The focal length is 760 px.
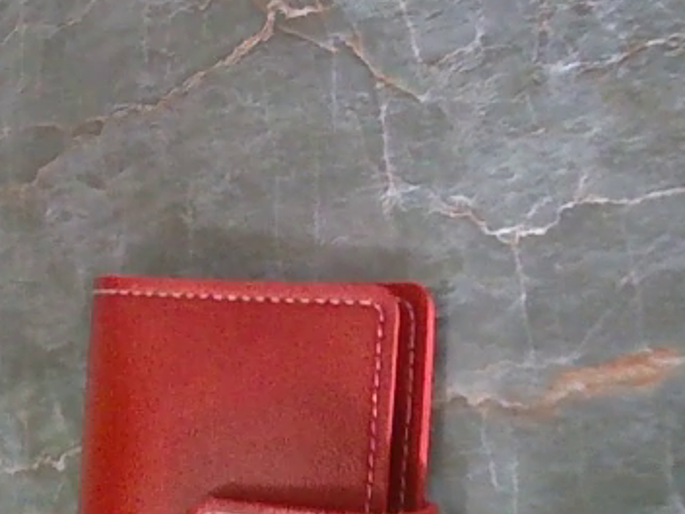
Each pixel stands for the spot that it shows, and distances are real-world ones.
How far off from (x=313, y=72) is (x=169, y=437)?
84mm

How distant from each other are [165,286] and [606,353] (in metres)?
0.085

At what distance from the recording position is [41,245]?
0.199 metres

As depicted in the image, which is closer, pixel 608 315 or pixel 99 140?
pixel 608 315

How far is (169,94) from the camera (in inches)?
7.34

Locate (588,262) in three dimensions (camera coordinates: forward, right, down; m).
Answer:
(0.139, 0.044, 0.001)

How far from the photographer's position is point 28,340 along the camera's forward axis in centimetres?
19.6

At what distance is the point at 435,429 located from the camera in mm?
146

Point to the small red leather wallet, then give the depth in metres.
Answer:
(235, 388), 0.143 metres

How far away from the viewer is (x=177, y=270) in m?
0.178

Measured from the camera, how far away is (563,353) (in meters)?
0.138

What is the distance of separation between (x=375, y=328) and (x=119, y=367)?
5.5 centimetres

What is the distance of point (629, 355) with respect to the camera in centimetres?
13.3

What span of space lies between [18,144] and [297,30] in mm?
89

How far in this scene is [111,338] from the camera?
156 millimetres

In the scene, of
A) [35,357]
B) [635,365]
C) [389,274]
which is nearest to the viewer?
[635,365]

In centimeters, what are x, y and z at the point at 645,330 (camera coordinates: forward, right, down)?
(13.3, 5.2, 1.3)

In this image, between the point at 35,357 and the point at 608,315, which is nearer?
the point at 608,315
